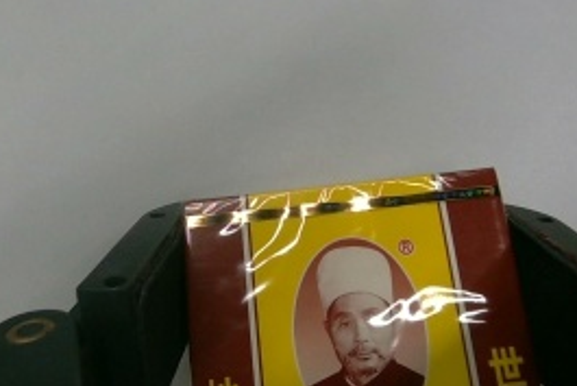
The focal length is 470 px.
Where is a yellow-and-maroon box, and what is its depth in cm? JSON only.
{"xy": [360, 354], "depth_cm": 7.1}
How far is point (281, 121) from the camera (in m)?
0.119
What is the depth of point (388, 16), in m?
0.126
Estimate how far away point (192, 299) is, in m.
0.073
